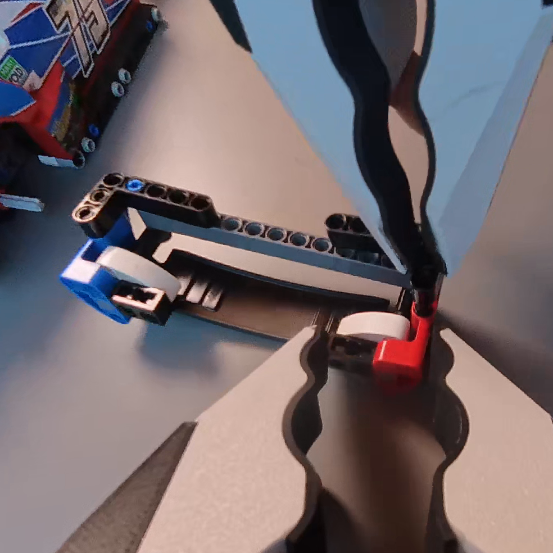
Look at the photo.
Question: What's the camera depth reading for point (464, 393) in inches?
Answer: 3.6

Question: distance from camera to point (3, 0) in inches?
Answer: 8.5

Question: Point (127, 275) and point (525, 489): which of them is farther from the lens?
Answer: point (127, 275)

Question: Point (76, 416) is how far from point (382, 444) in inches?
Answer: 4.2

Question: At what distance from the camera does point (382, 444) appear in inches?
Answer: 5.4

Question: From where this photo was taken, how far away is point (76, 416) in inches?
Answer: 6.7

